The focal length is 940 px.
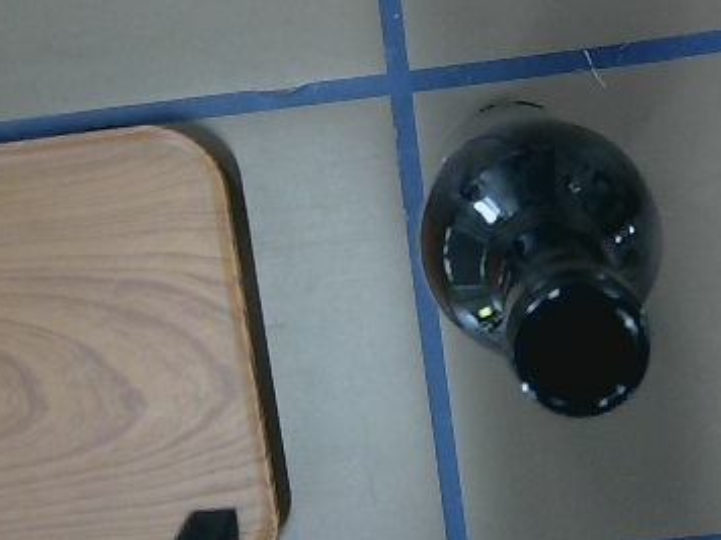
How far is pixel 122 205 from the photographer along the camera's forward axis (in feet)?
1.446

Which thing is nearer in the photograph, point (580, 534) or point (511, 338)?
point (511, 338)

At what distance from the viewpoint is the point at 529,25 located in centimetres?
40.4

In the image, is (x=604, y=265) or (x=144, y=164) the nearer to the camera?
(x=604, y=265)

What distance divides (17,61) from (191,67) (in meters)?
0.079

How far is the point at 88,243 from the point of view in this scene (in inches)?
17.60

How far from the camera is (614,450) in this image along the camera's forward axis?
0.449 meters

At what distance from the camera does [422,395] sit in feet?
1.481

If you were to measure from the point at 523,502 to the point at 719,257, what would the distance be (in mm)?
151

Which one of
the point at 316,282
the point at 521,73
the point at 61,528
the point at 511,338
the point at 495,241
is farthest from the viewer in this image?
the point at 61,528

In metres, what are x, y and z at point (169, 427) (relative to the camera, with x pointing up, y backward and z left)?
(-0.074, -0.465, 0.090)

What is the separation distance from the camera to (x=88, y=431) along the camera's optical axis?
470 mm

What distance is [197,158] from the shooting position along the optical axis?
431mm

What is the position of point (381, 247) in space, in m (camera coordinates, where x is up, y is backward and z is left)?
(0.010, -0.436, -0.010)

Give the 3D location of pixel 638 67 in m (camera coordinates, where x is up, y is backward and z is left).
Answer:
(0.090, -0.403, -0.124)

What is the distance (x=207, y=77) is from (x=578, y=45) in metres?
0.167

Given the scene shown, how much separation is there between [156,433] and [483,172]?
25.9 cm

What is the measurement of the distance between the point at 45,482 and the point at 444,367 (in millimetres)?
201

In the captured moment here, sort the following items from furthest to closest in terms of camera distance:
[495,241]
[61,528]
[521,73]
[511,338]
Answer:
[61,528] > [521,73] > [495,241] > [511,338]

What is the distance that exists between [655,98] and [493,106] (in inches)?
2.87

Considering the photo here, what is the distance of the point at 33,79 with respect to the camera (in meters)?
0.433

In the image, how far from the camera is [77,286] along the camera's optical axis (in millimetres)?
453

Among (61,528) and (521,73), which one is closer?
(521,73)
